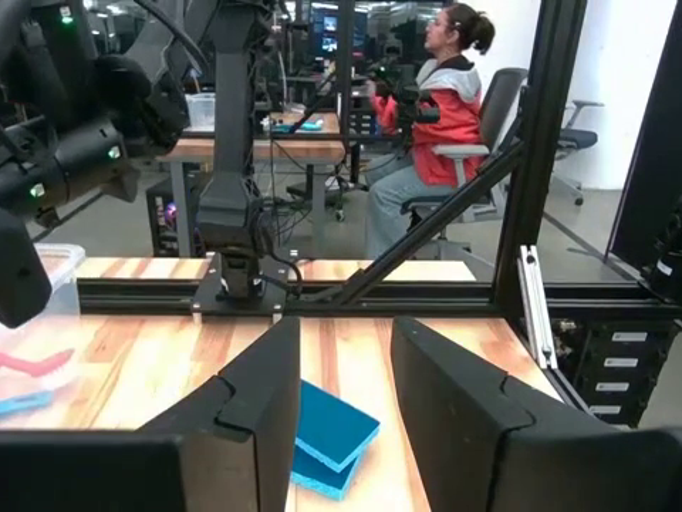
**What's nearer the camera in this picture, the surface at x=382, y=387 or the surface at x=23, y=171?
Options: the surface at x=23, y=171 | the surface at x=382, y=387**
the surface at x=23, y=171

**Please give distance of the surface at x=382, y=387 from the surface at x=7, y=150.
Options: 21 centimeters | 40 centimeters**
40 centimeters

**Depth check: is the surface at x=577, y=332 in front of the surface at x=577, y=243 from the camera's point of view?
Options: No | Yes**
Yes

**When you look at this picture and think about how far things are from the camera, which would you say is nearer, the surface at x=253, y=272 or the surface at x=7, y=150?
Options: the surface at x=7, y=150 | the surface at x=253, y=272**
the surface at x=7, y=150

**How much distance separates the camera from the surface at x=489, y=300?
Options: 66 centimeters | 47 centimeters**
66 centimeters

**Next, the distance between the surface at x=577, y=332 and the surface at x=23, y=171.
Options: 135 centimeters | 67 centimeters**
67 centimeters

